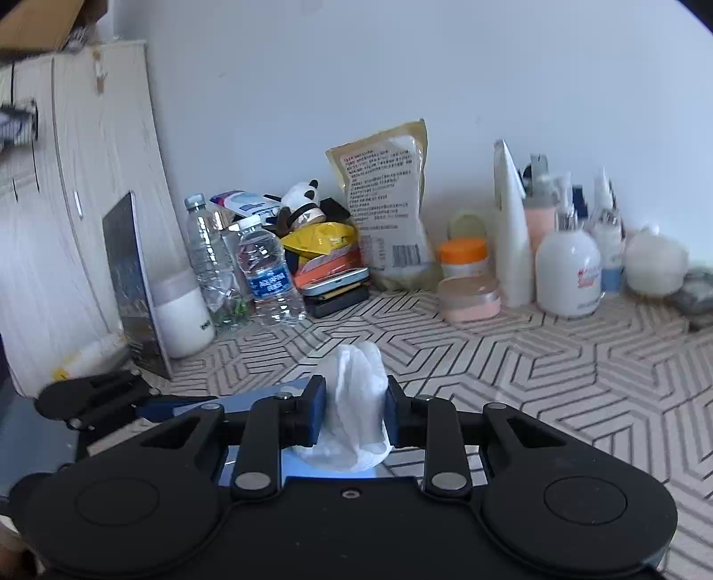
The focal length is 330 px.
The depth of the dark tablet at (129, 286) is 38.7cm.
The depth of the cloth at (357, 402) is 12.6cm.
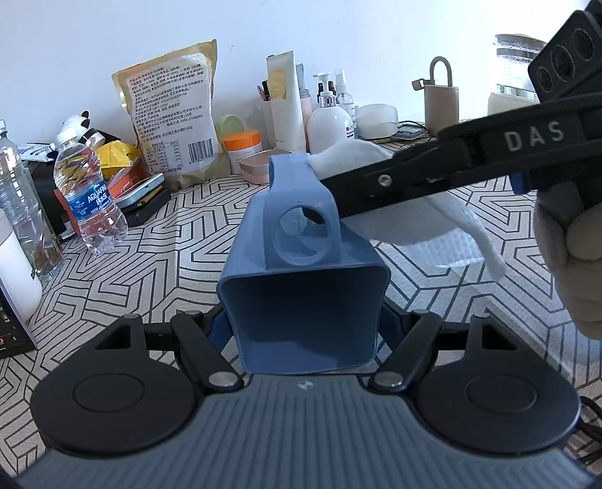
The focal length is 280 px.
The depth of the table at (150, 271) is 24.1cm.
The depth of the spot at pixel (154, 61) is 33.1cm.
